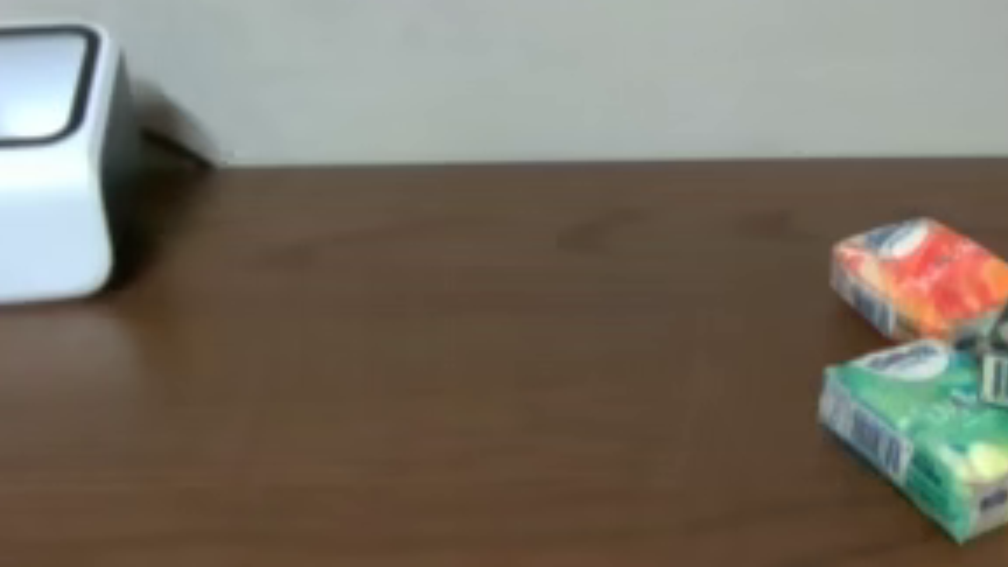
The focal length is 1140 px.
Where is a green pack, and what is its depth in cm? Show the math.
Pixel: (974, 456)
Opposite edges: (900, 486), (979, 393)
Size in the image = sqrt((979 - 900)^2 + (486 - 393)^2) = 122 px
True size ≈ 4.1 cm
Depth = focal length * true size / size in the image = 1140 * 4.1 / 122 = 38.3 cm
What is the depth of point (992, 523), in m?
0.363
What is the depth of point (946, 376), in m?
0.393
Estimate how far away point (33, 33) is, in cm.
49.2
